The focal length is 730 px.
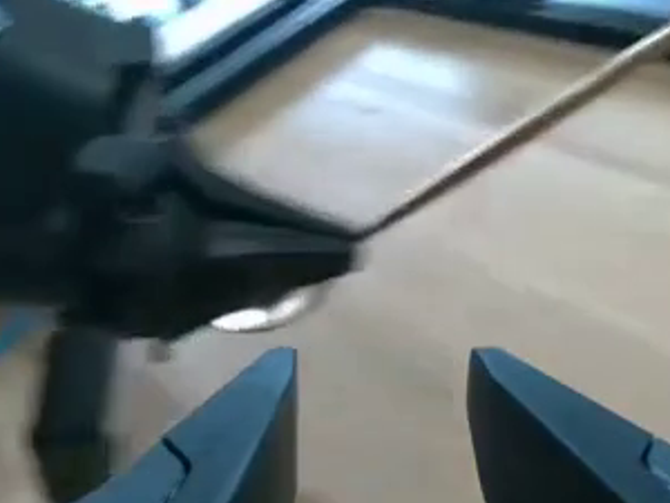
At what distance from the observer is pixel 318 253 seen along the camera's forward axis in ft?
0.74

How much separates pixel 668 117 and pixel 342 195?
0.591 feet

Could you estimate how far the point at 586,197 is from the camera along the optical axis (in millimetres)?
361

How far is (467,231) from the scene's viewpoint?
0.37m

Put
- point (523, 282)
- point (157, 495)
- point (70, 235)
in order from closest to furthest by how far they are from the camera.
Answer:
point (157, 495), point (70, 235), point (523, 282)

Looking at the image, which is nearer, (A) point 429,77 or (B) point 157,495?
(B) point 157,495

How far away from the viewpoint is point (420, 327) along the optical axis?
33.0 centimetres

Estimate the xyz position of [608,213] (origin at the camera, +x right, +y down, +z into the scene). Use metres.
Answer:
(0.131, -0.018, 0.349)

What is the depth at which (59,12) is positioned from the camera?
0.615 ft

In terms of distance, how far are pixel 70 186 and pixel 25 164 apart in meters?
0.01

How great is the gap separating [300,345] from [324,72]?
25.5 centimetres

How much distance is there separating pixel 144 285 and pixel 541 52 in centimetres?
35.2

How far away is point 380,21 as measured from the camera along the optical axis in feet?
1.85

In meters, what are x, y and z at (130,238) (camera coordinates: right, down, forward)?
(-0.056, -0.004, 0.199)

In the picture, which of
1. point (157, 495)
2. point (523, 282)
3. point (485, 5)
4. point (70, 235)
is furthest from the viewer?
point (485, 5)

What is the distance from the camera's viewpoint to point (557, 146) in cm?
39.7

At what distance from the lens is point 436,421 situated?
291mm

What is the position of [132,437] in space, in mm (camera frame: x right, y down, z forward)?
(-93, 85, 330)

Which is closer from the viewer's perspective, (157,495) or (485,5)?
(157,495)

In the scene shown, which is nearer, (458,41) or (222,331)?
(222,331)

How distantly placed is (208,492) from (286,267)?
0.16m

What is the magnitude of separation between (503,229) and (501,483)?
28.1 cm

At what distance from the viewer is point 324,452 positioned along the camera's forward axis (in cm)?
29.5
